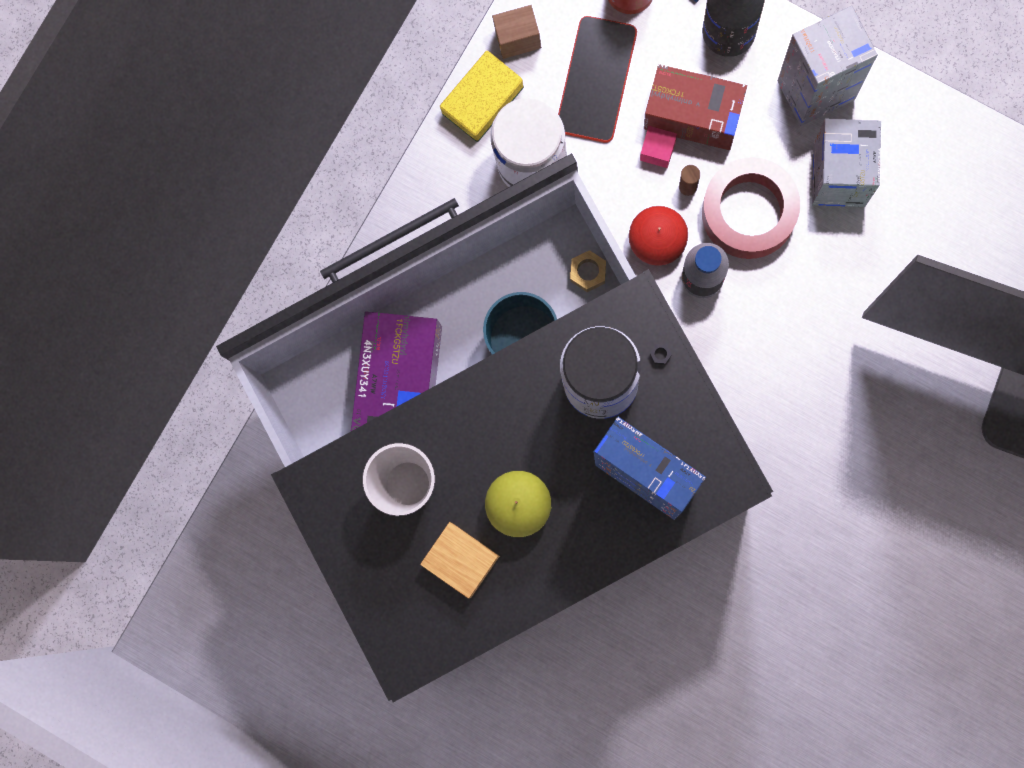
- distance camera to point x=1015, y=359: 6.4 ft
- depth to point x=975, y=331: 6.1 ft
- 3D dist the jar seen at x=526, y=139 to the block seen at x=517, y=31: 0.6 ft
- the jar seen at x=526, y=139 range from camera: 6.5 ft
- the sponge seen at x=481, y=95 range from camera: 7.0 ft
